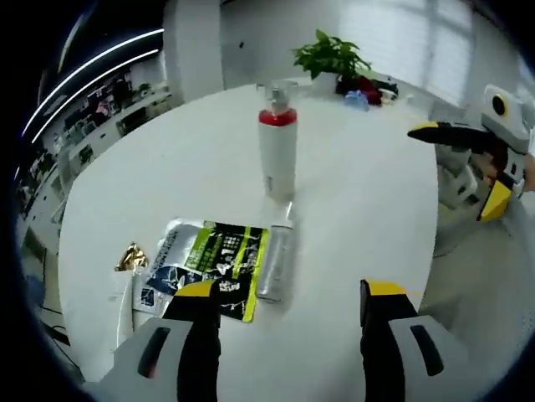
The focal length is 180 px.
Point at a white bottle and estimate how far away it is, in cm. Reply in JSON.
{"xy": [277, 119], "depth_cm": 17.4}
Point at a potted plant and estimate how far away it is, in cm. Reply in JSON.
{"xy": [331, 59], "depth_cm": 57.4}
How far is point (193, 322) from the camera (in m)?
0.060
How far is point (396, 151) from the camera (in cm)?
38.5
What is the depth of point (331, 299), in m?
0.169
